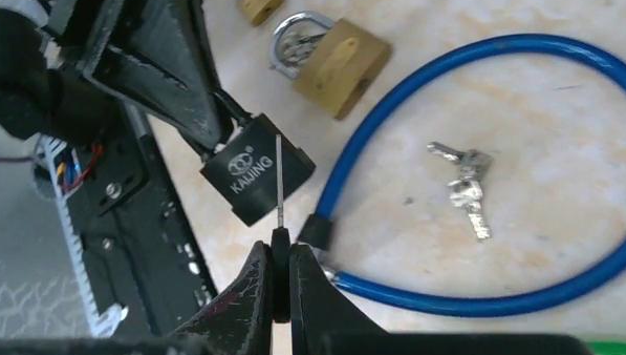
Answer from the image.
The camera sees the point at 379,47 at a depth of 332 millimeters.
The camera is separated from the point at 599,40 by 286 millimeters.
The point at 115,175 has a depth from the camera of 423 millimeters.
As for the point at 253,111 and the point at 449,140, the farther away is the point at 253,111.
